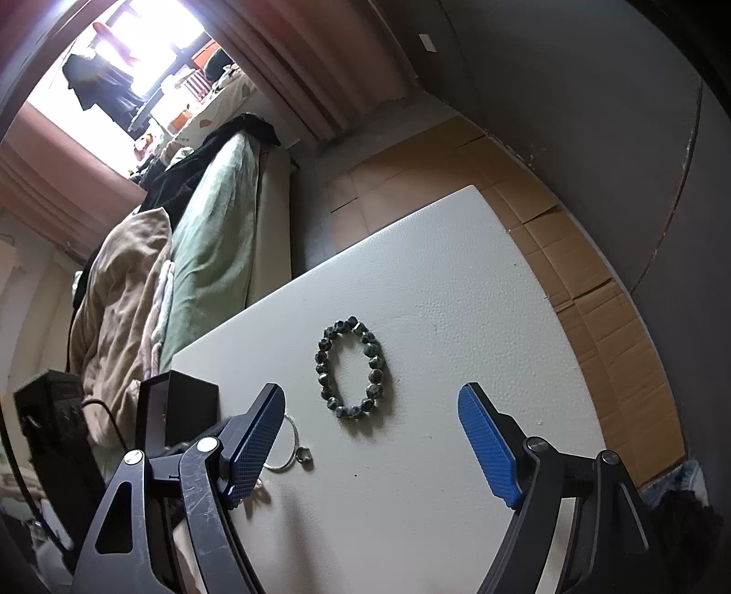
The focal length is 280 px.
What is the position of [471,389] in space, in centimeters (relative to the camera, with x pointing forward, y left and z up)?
(9.9, -3.9, -2.9)

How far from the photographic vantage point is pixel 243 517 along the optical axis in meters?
0.183

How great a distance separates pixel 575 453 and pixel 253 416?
0.493 ft

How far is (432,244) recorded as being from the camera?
0.198 m

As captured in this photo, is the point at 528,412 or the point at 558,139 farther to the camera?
the point at 558,139

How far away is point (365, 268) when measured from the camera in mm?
221

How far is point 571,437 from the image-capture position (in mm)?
107

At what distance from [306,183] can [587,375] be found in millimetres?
1339

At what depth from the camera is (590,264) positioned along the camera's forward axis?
1.654ft

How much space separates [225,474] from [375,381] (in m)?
0.119

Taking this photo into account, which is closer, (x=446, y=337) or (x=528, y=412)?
(x=528, y=412)

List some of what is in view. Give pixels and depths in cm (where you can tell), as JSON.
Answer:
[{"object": "white table", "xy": [457, 283], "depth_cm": 17.6}, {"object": "bead bracelet", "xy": [351, 368]}, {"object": "small charm", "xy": [304, 455], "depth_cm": 18.3}]

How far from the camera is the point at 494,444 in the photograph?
0.243 feet

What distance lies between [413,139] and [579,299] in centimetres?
90.6

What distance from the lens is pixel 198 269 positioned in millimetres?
485

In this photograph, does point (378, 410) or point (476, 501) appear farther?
point (378, 410)

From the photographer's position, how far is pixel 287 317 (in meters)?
0.246

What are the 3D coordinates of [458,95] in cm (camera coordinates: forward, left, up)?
(82.3, -35.1, 86.7)
